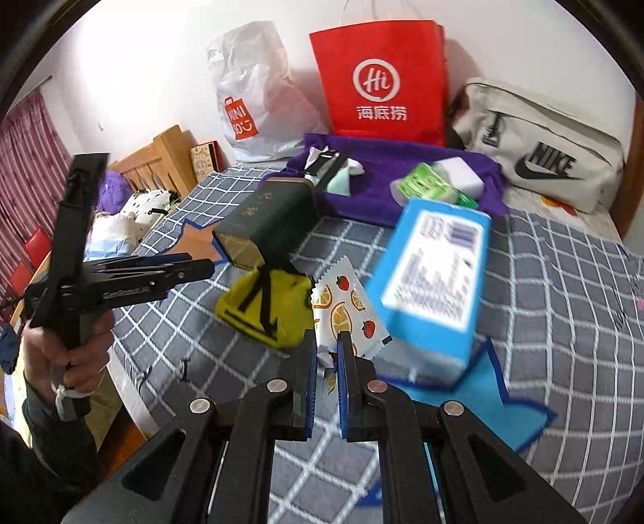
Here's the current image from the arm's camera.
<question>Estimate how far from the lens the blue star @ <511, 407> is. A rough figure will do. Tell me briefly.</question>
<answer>Maybe 0.14m.</answer>
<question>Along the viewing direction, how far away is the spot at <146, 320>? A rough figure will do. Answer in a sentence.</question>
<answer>Its depth is about 0.28m.</answer>
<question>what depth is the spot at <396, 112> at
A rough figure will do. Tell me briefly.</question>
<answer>Close to 0.36m.</answer>
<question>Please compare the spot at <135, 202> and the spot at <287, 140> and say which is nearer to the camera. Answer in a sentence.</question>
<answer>That would be the spot at <287, 140>.</answer>
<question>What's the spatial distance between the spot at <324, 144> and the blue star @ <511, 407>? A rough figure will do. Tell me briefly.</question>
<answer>0.51m or so.</answer>
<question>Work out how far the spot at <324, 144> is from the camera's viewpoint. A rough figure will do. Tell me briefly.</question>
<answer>Roughly 0.45m from the viewpoint.</answer>
